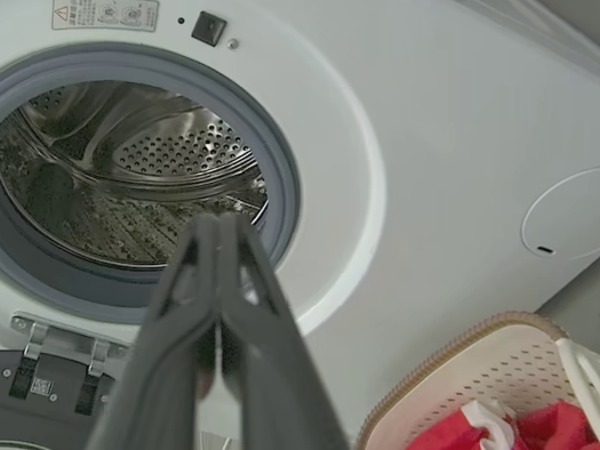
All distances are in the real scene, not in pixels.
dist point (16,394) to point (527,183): 555 mm
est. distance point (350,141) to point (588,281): 331 mm
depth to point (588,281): 658 mm
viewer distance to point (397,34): 429 mm
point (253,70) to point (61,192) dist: 523 mm
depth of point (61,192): 844 mm
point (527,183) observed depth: 541 mm
